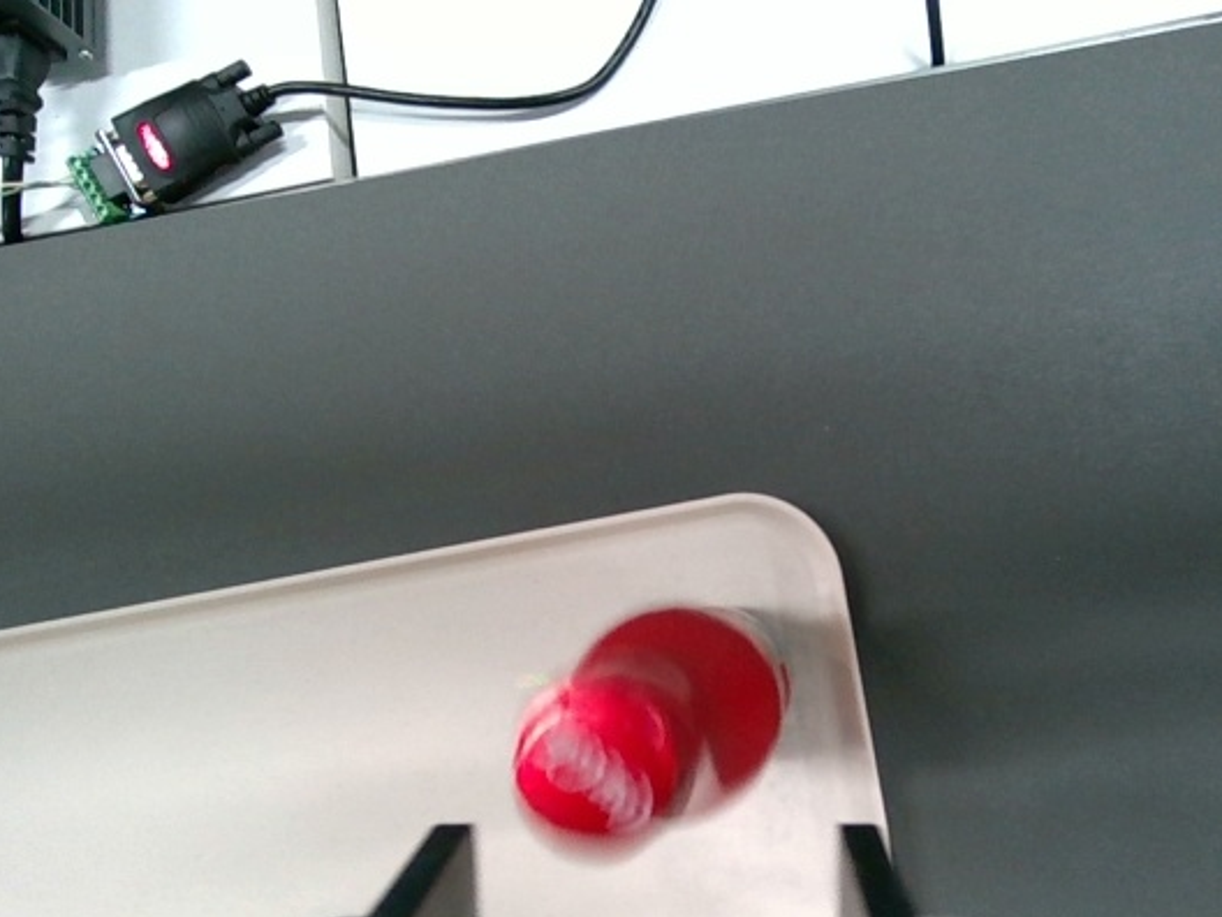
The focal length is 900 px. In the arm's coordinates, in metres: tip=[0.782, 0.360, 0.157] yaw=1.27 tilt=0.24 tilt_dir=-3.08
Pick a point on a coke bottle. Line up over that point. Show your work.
Coke bottle: pixel (651, 732)
Going straight down, the gripper lands at: (718, 752)
Error right in the picture ≈ 0.004 m
Error up in the picture ≈ 0.024 m
Picture right, in the arm's axes = (cos(yaw), sin(yaw)) = (cos(1.27), sin(1.27)) = (0.296, 0.955)
Picture up, in the arm's axes = (-sin(yaw), cos(yaw)) = (-0.955, 0.296)
Move = error right × picture right + error up × picture up = 0.004 × (0.296, 0.955) + 0.024 × (-0.955, 0.296) = (-0.022, 0.011) m
New position = tip + move = (0.782, 0.360) + (-0.022, 0.011) = (0.760, 0.371) m
Length of the move = √((-0.022)² + 0.011²) = 0.025 m
Lined up to begin with (within 0.02 m)? 0.025 ≥ 0.02, so no
